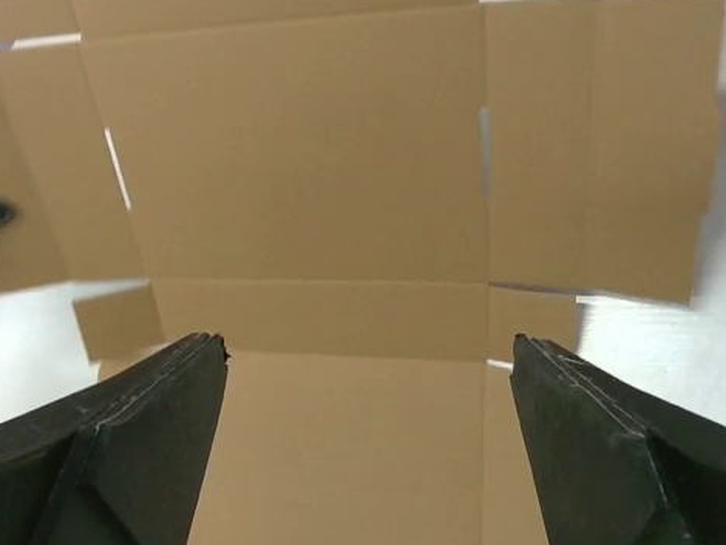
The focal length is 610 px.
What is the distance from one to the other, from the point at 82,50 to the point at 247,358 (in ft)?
0.84

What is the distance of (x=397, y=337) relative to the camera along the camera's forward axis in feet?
1.48

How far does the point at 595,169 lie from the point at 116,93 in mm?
304

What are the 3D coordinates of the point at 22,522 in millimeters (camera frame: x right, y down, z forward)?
(-35, 26, 64)

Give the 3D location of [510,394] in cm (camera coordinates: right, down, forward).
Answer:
(10.2, 8.4, 42.3)

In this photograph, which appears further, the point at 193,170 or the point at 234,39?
the point at 193,170

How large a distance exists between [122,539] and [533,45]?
30.6 centimetres

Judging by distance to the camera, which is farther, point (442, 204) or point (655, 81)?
point (442, 204)

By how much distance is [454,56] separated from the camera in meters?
0.33

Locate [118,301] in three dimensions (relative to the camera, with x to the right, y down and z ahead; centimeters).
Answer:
(-18.9, 2.2, 47.2)

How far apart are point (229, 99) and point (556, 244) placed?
22.5 cm

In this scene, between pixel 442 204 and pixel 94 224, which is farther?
pixel 94 224

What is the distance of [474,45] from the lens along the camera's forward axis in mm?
325

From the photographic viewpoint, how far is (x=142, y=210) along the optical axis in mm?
438

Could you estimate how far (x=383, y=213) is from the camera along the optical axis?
397 mm

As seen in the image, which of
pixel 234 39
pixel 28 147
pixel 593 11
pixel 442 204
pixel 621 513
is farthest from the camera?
pixel 28 147

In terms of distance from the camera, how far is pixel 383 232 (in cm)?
40.5

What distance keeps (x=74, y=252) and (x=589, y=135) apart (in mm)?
373

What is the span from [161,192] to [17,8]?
143 millimetres

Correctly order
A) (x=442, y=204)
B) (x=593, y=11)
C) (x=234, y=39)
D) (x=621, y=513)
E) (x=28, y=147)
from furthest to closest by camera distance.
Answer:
(x=28, y=147)
(x=442, y=204)
(x=234, y=39)
(x=593, y=11)
(x=621, y=513)

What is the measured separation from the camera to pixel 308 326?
0.47m

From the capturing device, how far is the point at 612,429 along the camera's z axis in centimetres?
8.8

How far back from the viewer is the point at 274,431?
0.49 meters
